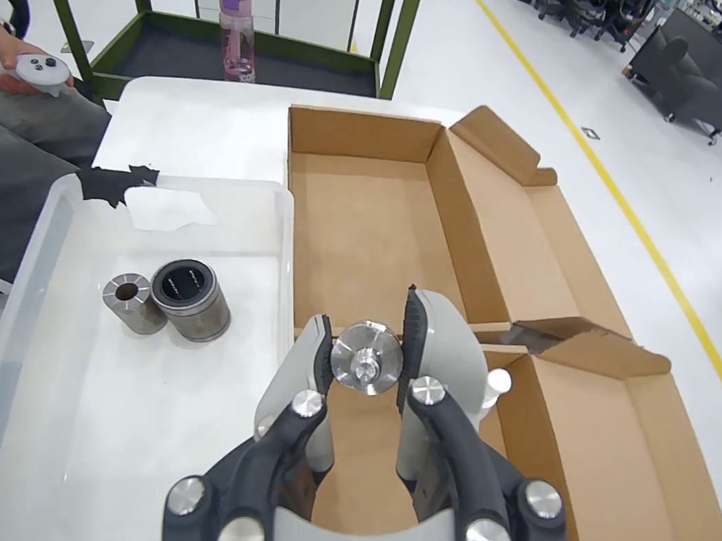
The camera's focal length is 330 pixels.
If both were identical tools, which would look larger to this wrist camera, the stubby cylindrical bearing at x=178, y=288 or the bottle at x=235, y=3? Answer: The stubby cylindrical bearing
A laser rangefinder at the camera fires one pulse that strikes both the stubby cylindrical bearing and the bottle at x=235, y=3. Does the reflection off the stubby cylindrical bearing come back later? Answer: No
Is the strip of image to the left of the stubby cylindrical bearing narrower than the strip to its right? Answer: Yes
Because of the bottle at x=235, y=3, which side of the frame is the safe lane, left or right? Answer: Right
